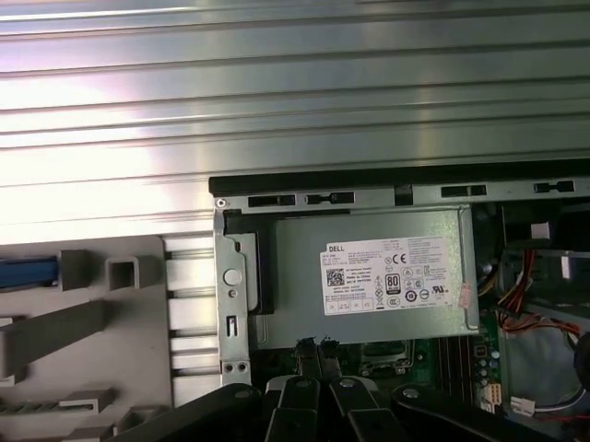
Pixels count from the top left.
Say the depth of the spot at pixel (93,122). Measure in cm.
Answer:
About 37.4 centimeters
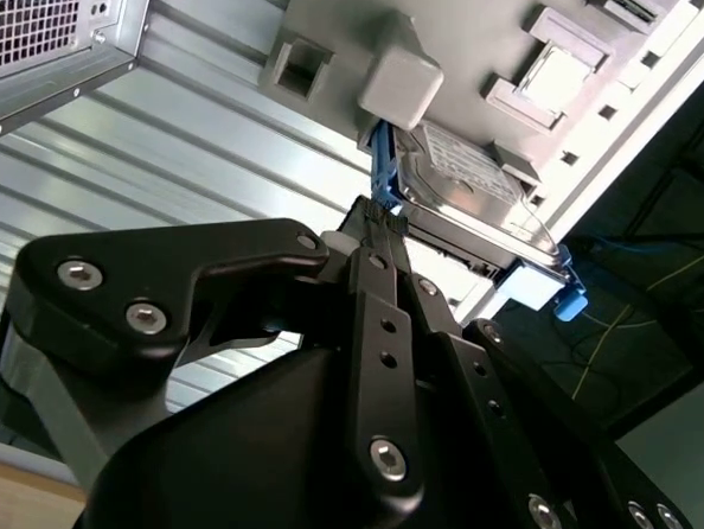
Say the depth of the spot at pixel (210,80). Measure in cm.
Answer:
About 33.5 centimeters
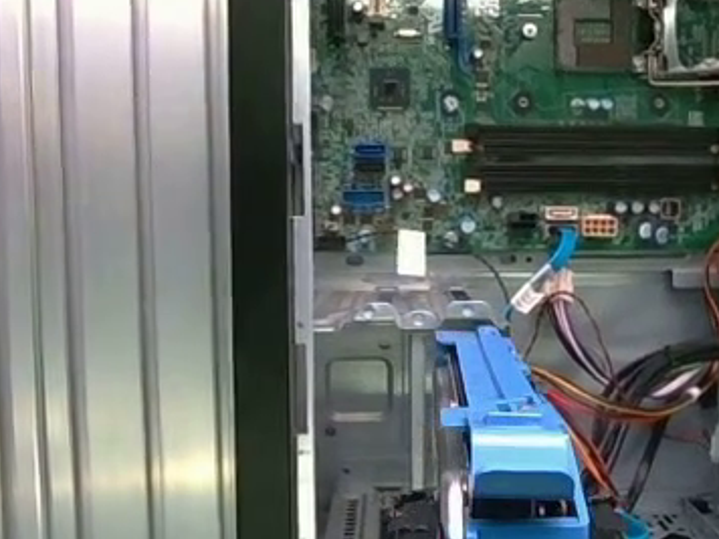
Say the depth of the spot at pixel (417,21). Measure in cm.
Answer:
About 41.9 centimeters
